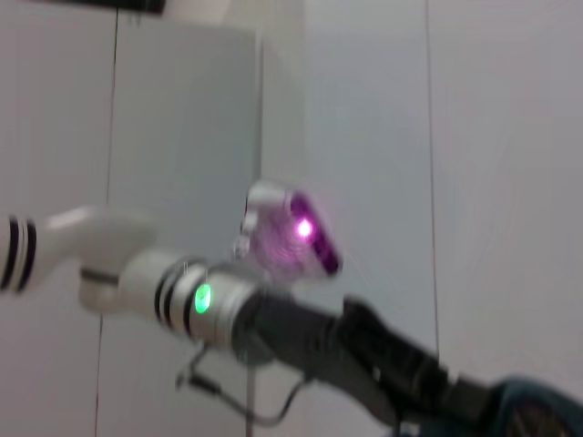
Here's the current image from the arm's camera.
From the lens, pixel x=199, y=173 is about 140 centimeters away.
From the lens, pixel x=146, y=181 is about 136 centimeters away.
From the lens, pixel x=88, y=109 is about 136 centimeters away.
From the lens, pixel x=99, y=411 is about 127 centimeters away.
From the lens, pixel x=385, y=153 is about 74 centimeters away.
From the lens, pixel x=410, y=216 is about 68 centimeters away.
